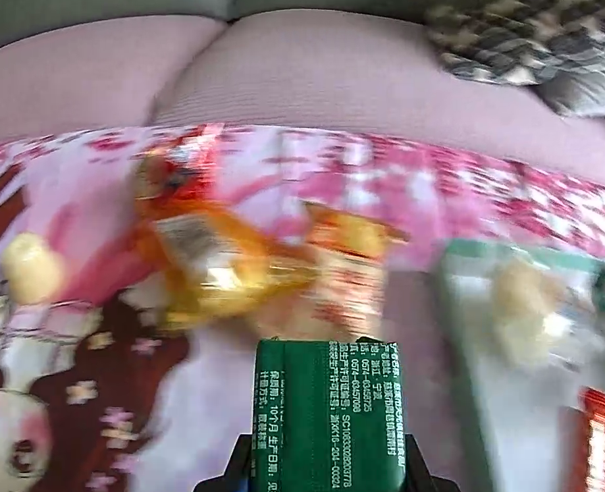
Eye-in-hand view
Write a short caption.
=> A gripper holds a green packet above a patterned table scattered with wrapped items, with a sofa behind.
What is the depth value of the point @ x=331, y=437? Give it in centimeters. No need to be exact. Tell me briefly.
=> Looks like 9 cm.
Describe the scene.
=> A green packet with white printing is held at the bottom of the view by dark gripper fingers. Behind it, blurry red, orange and yellow packets lie on a colourful pink and white patterned surface, with a white tray with a green rim on the right. A pinkish sofa with a patterned cushion is in the background.
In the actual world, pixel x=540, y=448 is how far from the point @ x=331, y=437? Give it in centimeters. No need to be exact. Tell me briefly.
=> Around 15 cm, point to point.
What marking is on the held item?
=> It has lines of small white printed text, including Chinese characters and numbers.
